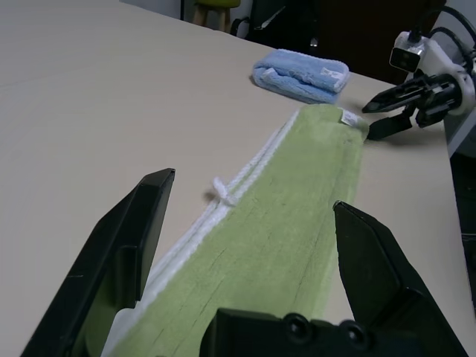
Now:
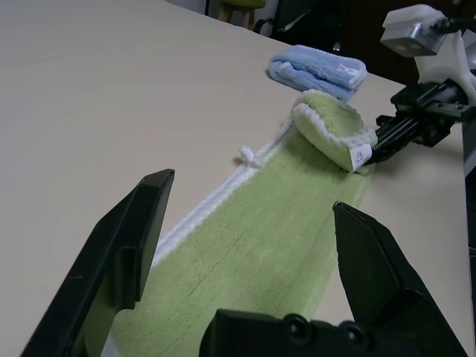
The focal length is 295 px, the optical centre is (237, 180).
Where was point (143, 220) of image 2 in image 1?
on the gripper
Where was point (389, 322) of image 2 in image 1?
on the gripper
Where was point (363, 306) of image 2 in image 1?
on the gripper
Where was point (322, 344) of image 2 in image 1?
on the gripper
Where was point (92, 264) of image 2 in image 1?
on the gripper
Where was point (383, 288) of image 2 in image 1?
on the gripper
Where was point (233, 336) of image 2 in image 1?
on the gripper
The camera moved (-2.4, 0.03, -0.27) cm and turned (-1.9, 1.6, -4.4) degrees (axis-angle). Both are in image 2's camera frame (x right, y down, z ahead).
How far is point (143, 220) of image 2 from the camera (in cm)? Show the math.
Same point in image 1: it moves with the camera, so can't triangulate
Estimated depth ≈ 8.7 cm
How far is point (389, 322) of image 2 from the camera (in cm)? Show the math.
Same point in image 1: it moves with the camera, so can't triangulate
Estimated depth ≈ 8.2 cm
